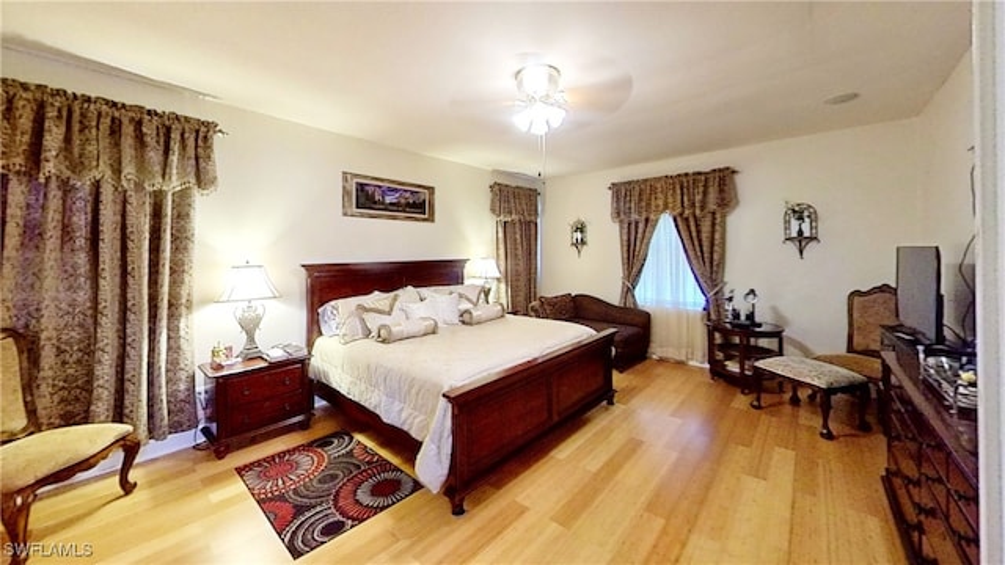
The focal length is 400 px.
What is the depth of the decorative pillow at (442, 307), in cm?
377.1
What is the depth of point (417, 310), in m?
3.537
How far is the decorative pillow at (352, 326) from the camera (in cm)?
317.7
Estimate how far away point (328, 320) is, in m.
3.378
